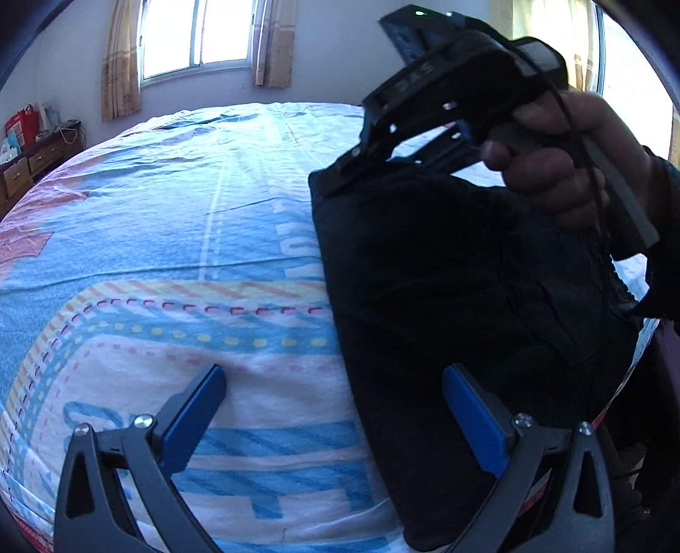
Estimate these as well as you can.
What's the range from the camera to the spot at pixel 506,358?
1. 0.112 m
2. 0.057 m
1.
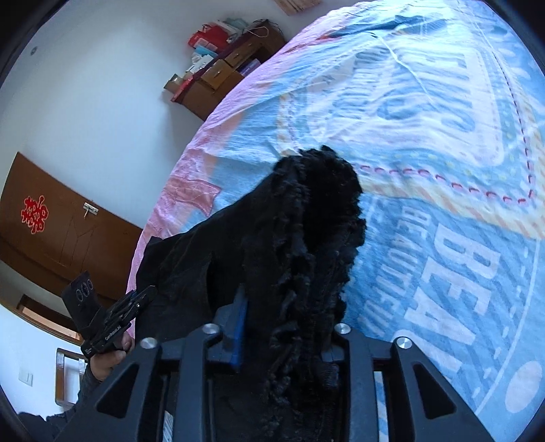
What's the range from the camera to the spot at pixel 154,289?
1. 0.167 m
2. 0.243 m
2.
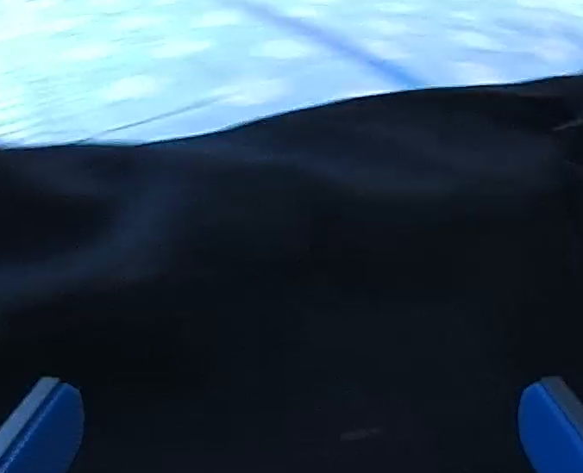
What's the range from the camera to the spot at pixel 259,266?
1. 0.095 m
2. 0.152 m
2.
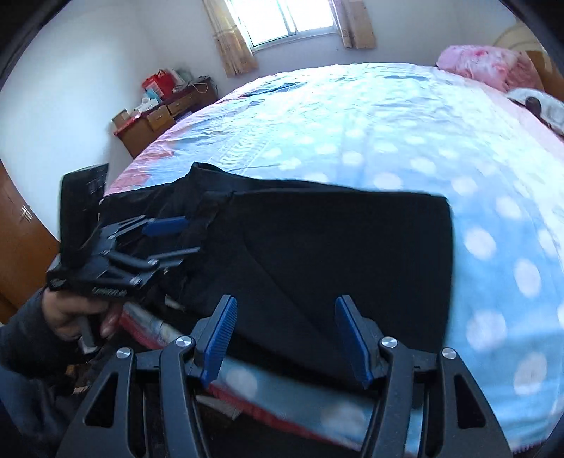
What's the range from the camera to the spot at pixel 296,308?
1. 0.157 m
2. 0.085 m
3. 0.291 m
1.
